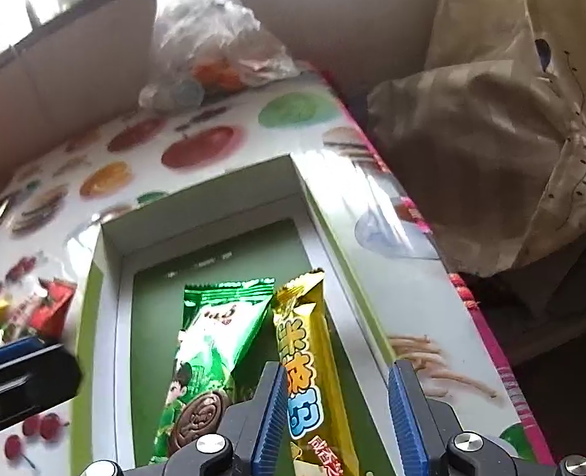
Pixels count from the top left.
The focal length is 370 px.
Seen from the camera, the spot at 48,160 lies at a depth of 21 in.
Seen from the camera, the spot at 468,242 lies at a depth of 19 in.
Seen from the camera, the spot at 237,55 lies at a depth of 16 in.
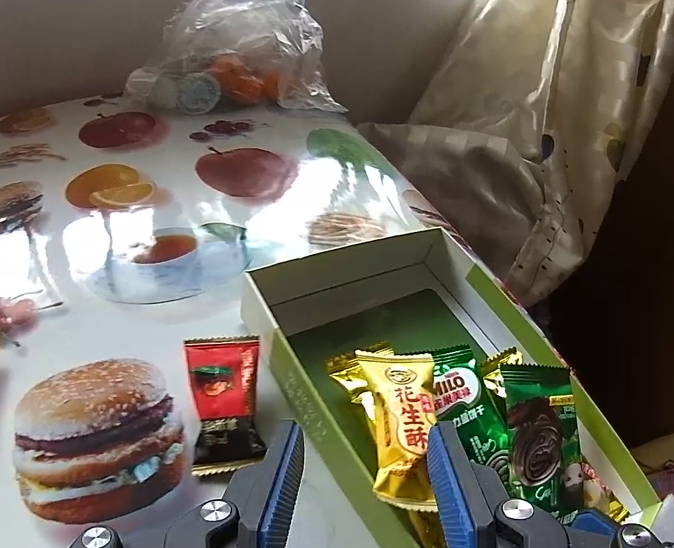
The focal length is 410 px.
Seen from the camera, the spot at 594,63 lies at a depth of 18 in.
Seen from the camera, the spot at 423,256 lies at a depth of 12 in.
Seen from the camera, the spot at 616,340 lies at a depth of 31 in.
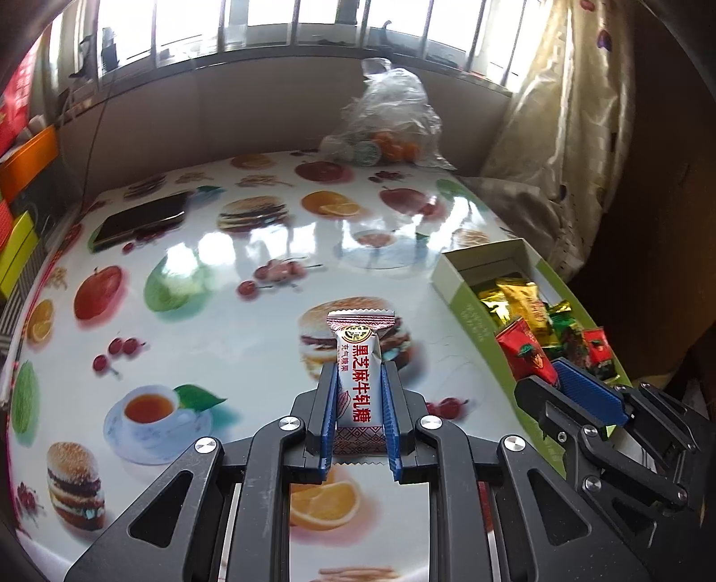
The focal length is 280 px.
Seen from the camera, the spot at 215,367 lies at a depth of 8 in.
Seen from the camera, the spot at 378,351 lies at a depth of 5 in.
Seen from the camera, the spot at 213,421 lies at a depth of 7 in.
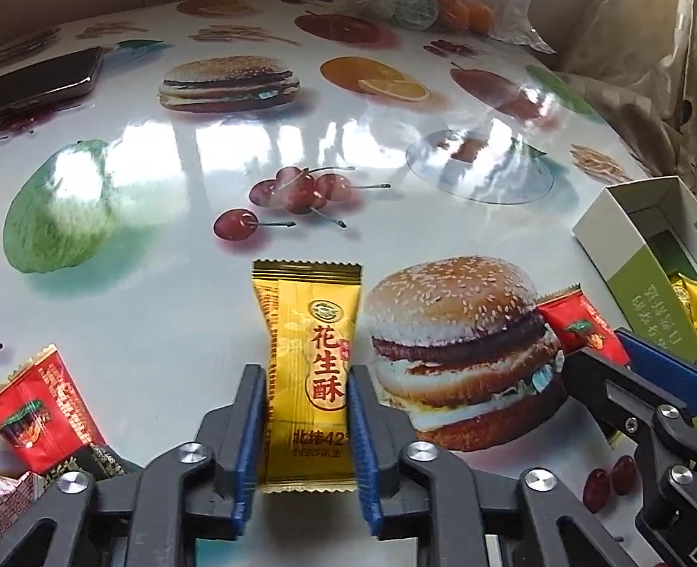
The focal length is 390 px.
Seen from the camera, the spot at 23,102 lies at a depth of 7 in.
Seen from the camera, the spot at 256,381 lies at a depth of 4 in.
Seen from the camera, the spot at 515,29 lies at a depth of 13 in.
